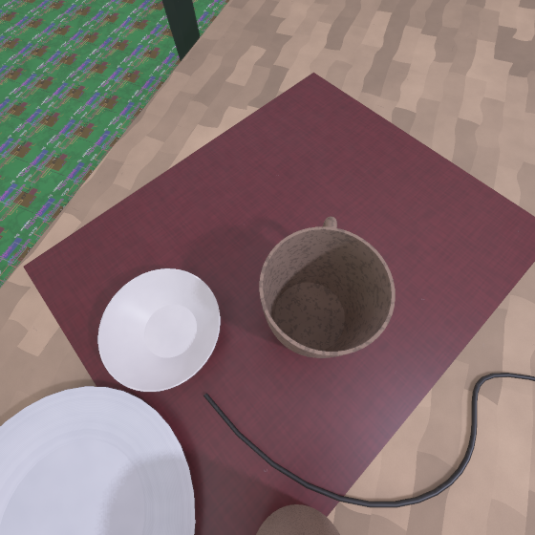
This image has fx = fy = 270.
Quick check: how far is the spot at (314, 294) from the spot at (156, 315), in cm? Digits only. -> 17.0
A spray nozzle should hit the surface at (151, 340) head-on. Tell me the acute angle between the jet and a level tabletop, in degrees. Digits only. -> 90
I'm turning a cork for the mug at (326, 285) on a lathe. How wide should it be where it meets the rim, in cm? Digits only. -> 9.0
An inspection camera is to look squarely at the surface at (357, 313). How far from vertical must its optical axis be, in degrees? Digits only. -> 84
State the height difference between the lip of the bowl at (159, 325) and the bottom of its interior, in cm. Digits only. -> 2.9
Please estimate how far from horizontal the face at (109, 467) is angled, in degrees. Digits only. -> 0
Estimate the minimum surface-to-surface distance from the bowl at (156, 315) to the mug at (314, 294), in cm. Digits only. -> 4.4
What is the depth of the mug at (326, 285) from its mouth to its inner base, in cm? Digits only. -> 10.2
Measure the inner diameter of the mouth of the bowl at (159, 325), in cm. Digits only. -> 11.2
